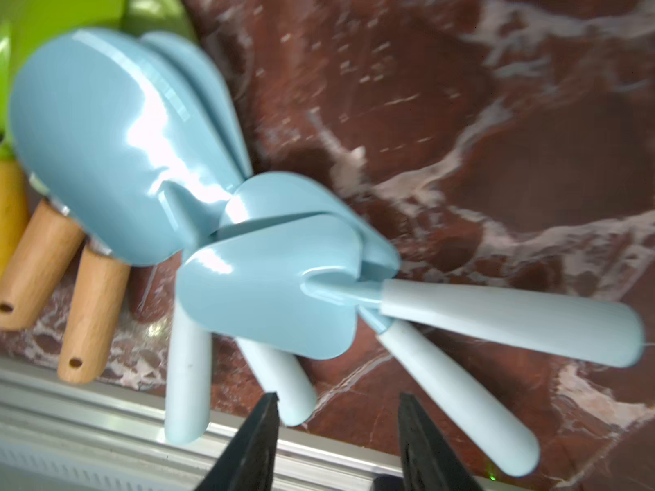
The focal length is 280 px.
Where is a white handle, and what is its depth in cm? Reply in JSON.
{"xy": [559, 324], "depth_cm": 11.7}
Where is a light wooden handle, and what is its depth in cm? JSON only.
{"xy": [103, 273], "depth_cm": 15.0}
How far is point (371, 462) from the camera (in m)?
0.206
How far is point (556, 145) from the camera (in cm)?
12.0
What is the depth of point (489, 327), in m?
0.125
